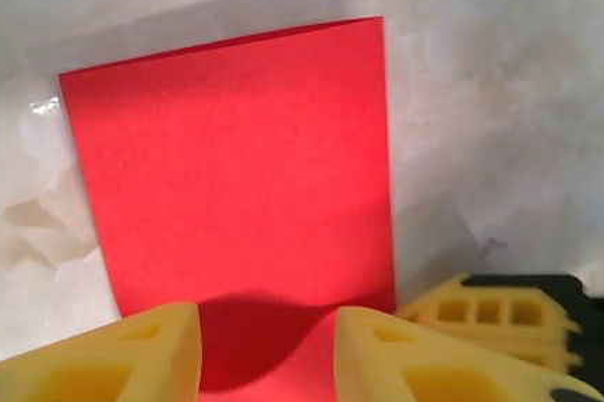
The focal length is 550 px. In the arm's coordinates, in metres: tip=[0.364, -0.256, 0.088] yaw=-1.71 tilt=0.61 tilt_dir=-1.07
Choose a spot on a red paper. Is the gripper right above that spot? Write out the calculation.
Red paper: pixel (233, 169)
Spot straight below the gripper: (148, 229)
Error right in the picture ~ 0.023 m
Error up in the picture ~ 0.016 m
Picture right, in the arm's axes = (cos(yaw), sin(yaw)) = (cos(-1.71), sin(-1.71)) = (-0.139, -0.990)
Picture up, in the arm's axes = (-sin(yaw), cos(yaw)) = (0.990, -0.139)
Move = error right * picture right + error up * picture up = 0.023 * (-0.139, -0.990) + 0.016 * (0.990, -0.139) = (0.013, -0.025) m
Target = tip + move = (0.364, -0.256) + (0.013, -0.025) = (0.377, -0.281) m
Length of the move = sqrt(0.013**2 + (-0.025)**2) = 0.028 m
Lined up (within 0.02 m)? 0.028 >= 0.02, so no
